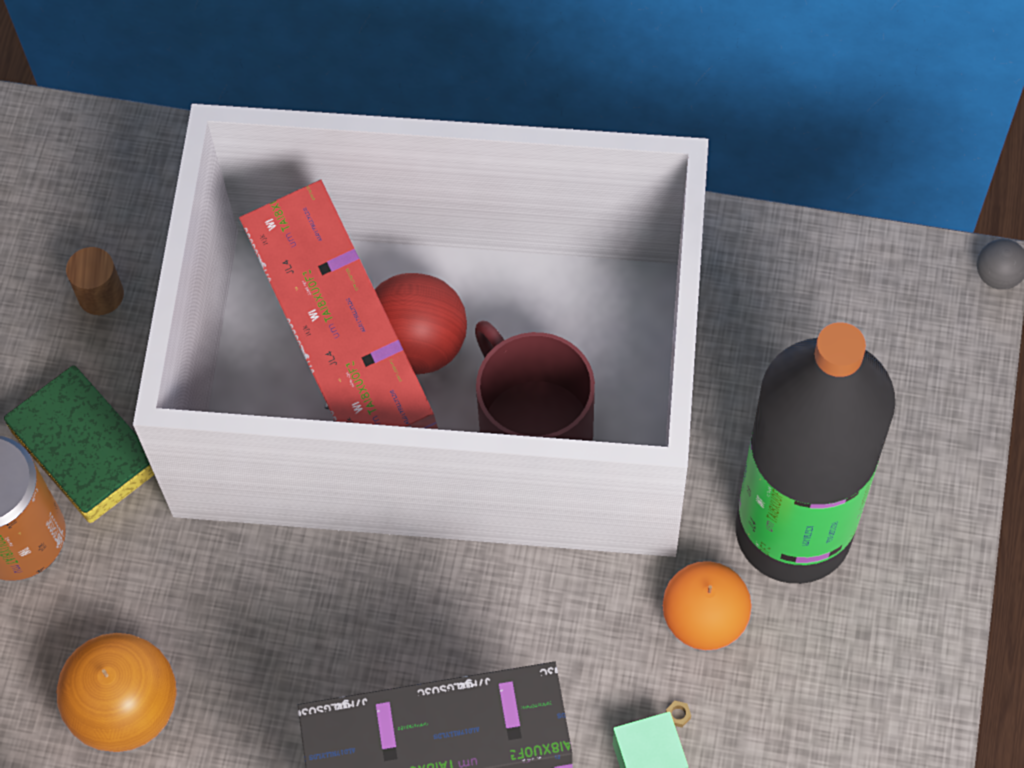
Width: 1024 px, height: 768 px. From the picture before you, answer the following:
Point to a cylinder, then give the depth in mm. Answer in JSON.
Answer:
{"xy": [95, 281], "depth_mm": 1690}

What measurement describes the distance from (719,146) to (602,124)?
0.12 meters

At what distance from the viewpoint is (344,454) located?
4.960ft

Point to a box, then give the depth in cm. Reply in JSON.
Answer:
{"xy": [336, 312], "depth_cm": 156.1}

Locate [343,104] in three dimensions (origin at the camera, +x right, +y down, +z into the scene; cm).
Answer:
(-18.2, -30.1, 235.6)

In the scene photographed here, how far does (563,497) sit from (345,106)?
92.3 centimetres

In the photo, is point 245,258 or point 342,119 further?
point 245,258

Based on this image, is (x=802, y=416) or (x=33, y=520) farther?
(x=33, y=520)

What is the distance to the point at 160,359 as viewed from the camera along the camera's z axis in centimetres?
152.0

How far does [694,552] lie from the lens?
64.22 inches

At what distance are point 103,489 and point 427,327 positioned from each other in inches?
10.67

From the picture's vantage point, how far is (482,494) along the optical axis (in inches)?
61.20

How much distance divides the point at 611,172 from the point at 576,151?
37 mm

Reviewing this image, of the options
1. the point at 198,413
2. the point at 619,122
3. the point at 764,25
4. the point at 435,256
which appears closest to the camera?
the point at 198,413

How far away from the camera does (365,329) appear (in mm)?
1559

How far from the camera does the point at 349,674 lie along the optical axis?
159.6 cm

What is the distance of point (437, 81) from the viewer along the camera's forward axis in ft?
7.47

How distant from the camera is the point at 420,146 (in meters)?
1.61

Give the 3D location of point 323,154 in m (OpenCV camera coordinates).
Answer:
(-0.141, -0.171, 1.631)
